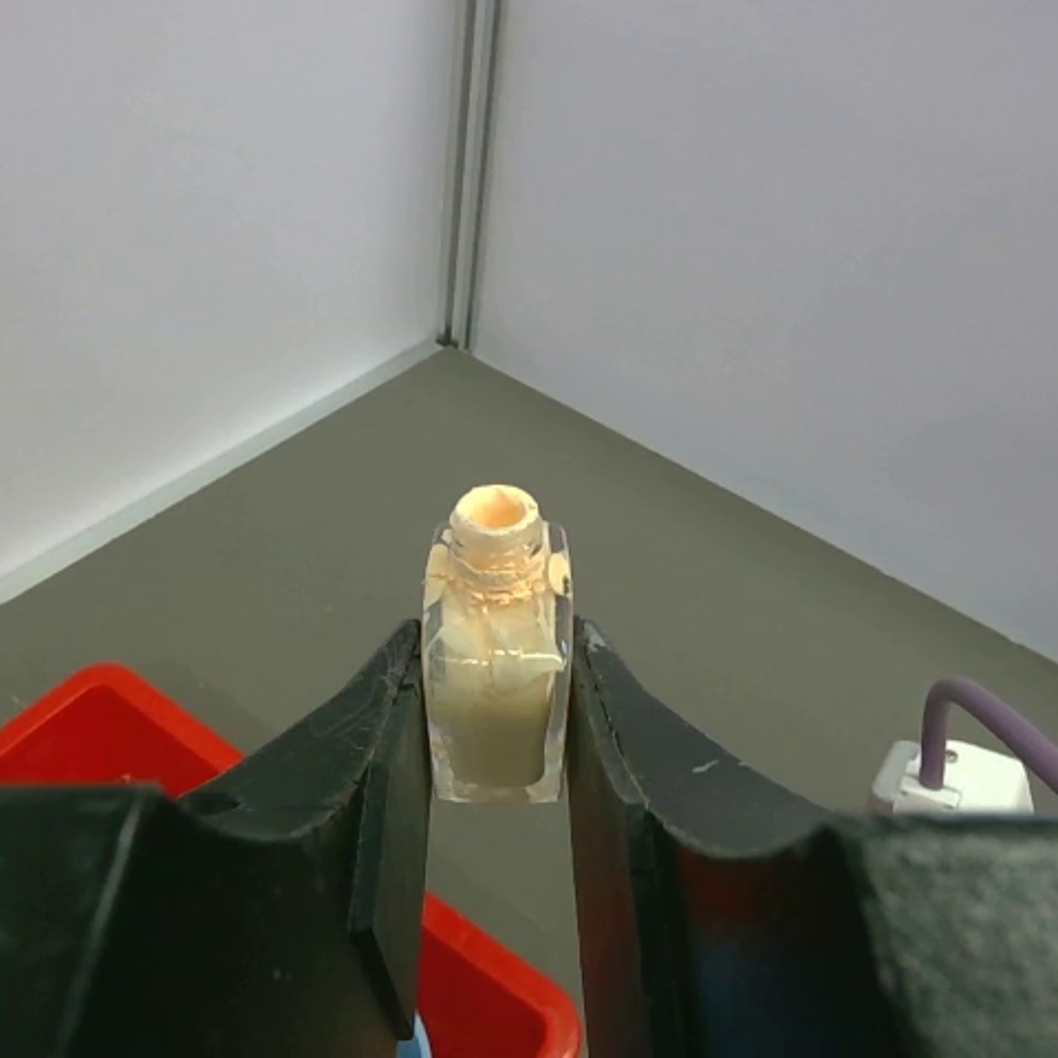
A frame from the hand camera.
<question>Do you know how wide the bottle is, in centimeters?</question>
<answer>About 1.9 centimetres.</answer>
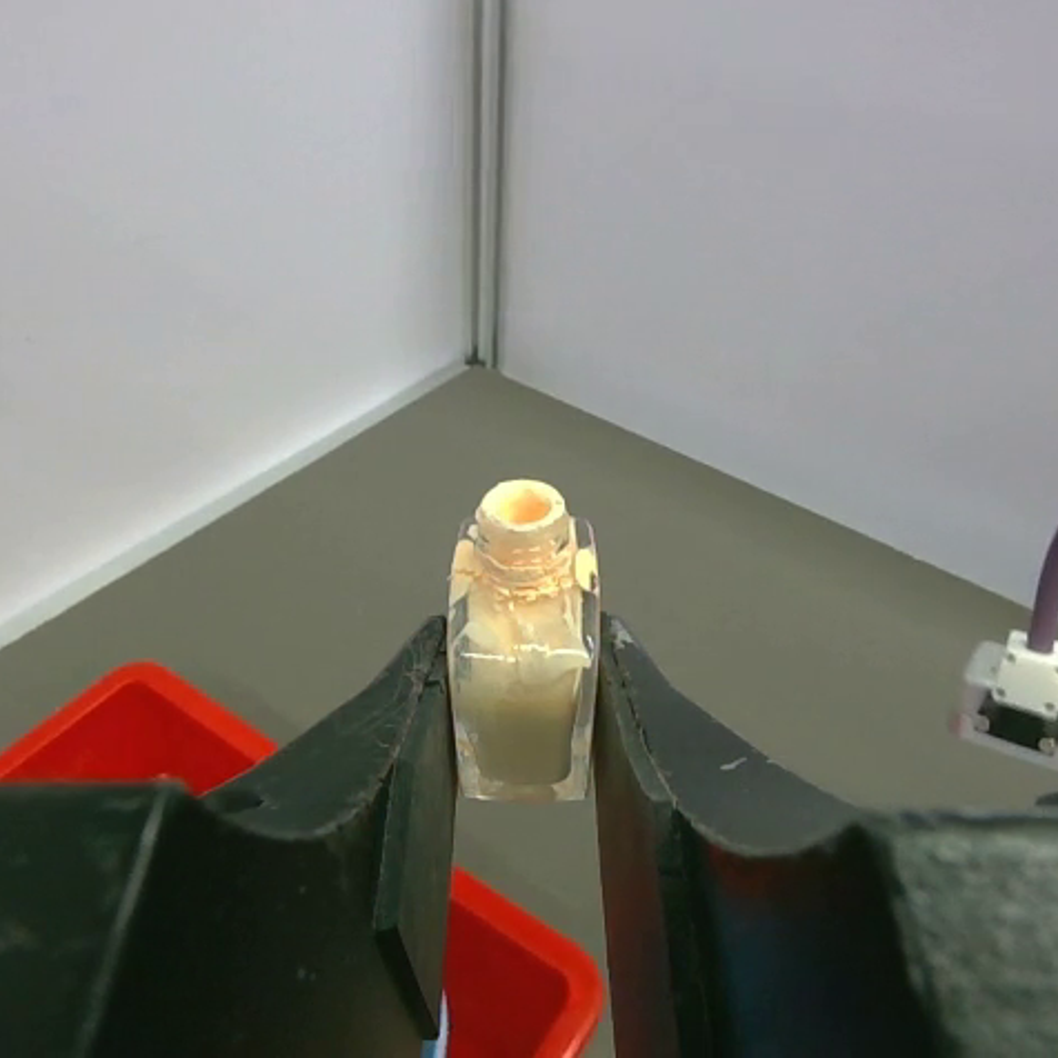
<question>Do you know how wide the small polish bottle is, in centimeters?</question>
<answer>About 1.9 centimetres.</answer>
